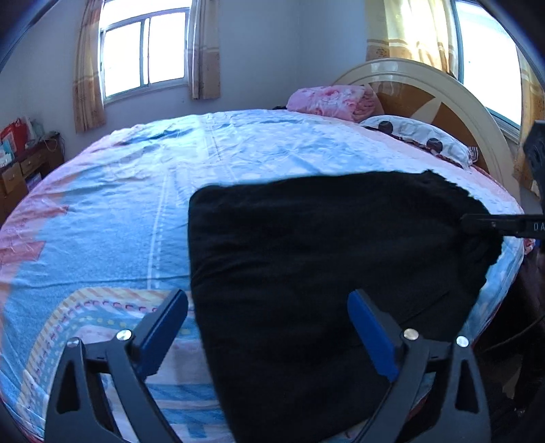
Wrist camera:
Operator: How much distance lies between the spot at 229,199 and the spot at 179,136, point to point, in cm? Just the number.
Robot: 54
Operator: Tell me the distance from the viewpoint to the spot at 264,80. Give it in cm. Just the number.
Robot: 187
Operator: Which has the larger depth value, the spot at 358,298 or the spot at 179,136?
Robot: spot at 179,136
